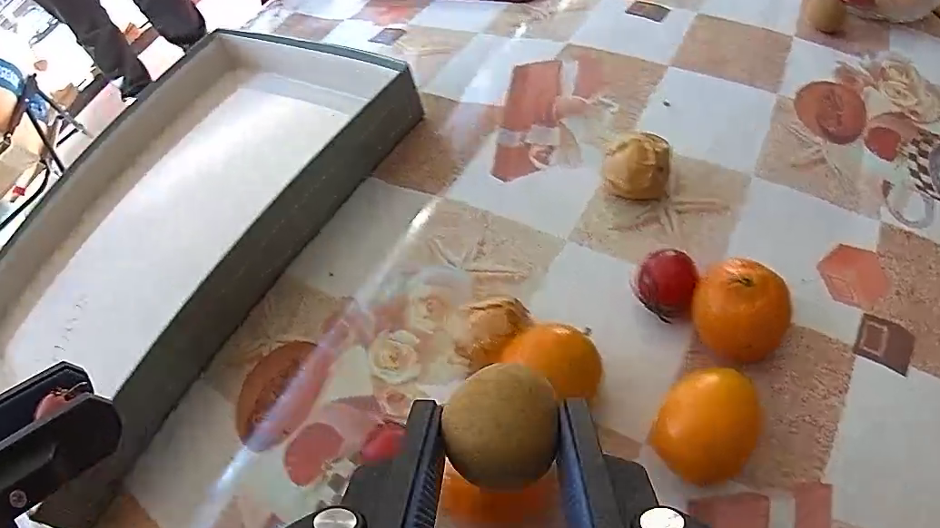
Query: Is the yellowish fruit at pixel (501, 411) less than 0.04m wide from edge to edge?
A. No
B. Yes
Result: B
Query: Imagine someone sliding the red fruit at pixel (667, 276) over to the yellowish fruit at pixel (501, 411). Right or left, in the image?
A. right
B. left
Result: B
Query: Destination is the yellowish fruit at pixel (501, 411). Moving the smooth orange at pixel (562, 354) there: closer to the camera or farther from the camera?
A. closer
B. farther
Result: A
Query: Should the red fruit at pixel (667, 276) go down or up in the frame in order to reach the yellowish fruit at pixel (501, 411)?
A. down
B. up
Result: A
